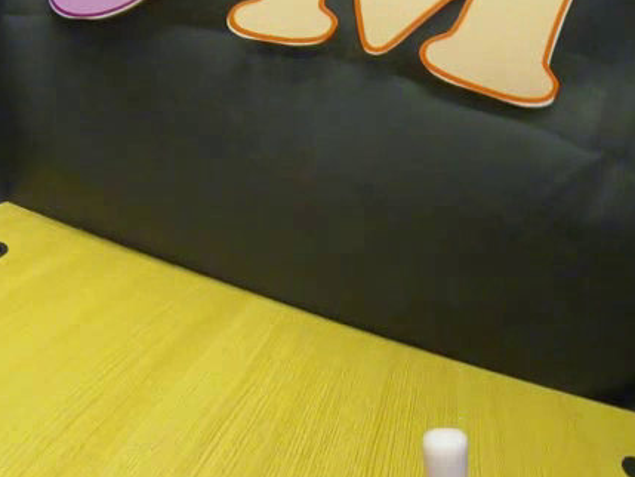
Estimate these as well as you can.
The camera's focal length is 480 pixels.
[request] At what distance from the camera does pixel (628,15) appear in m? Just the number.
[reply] 0.374
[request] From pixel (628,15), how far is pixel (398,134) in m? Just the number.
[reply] 0.292
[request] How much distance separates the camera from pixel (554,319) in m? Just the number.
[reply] 0.496
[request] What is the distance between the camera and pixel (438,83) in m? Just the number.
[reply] 0.454
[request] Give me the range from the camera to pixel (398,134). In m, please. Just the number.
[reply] 0.481
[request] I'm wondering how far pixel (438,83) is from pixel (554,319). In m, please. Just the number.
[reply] 0.333
